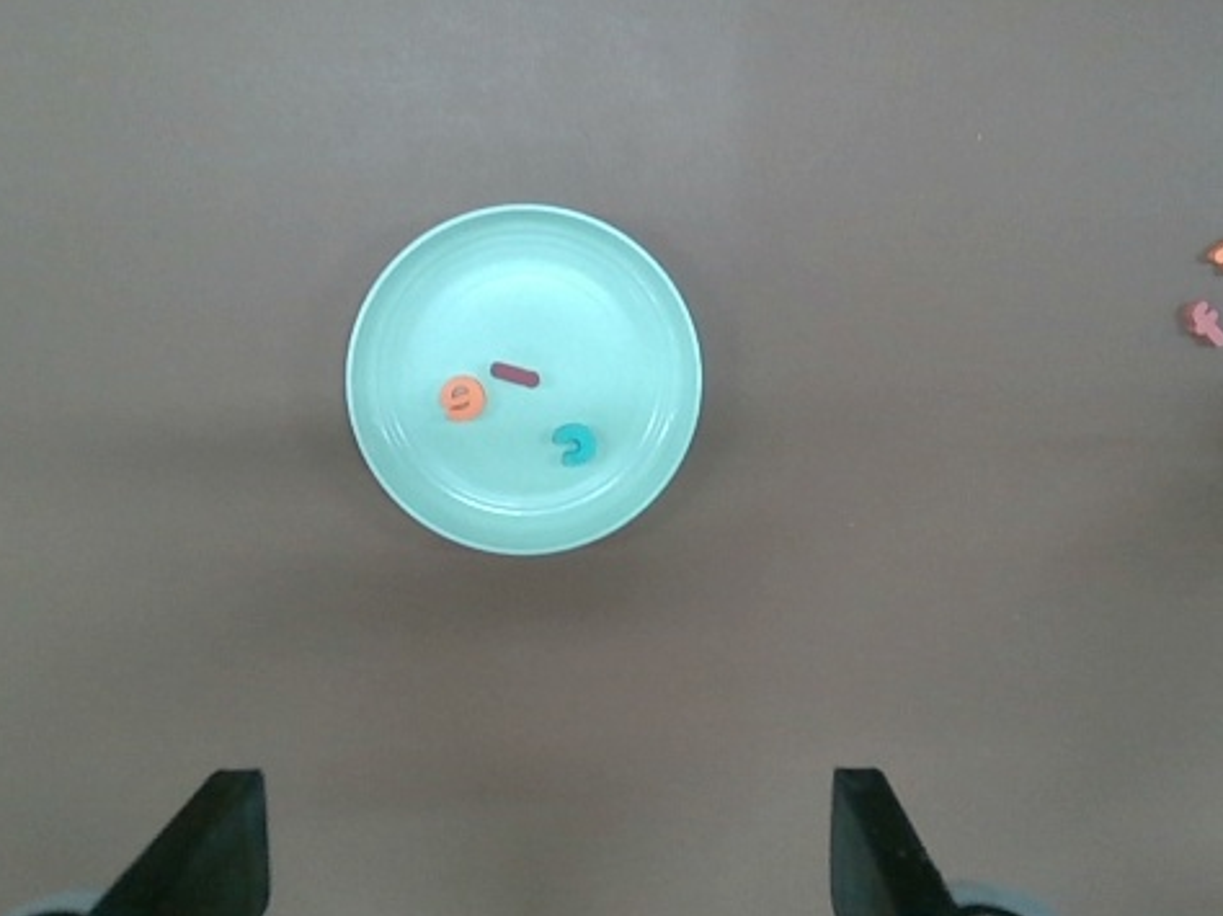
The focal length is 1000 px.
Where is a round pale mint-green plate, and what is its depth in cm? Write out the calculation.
Location: (545, 290)
Edges: (347, 379), (700, 379)
Size in the image = 700 - 347 = 353 px
Actual size ≈ 19.7 cm
Depth = focal length · actual size / size in the image = 1000 · 19.7 / 353 = 55.8 cm
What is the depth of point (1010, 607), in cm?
65.2
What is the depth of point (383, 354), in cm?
55.5
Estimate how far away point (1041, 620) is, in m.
0.66
